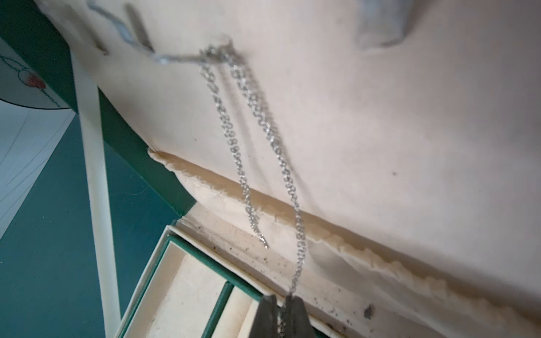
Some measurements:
What depth would a depth sensor at the camera report for the spot at pixel [314, 337]? Use millimetres. Roughly is fine.
72 mm.
How far away from the viewer does the spot at pixel [103, 122] sit? Use millimetres. Roughly is fine.
148 mm.
How far does the spot at pixel [313, 313] lie from the point of view of this shot? Use millimetres. Roughly is fine.
126 mm.
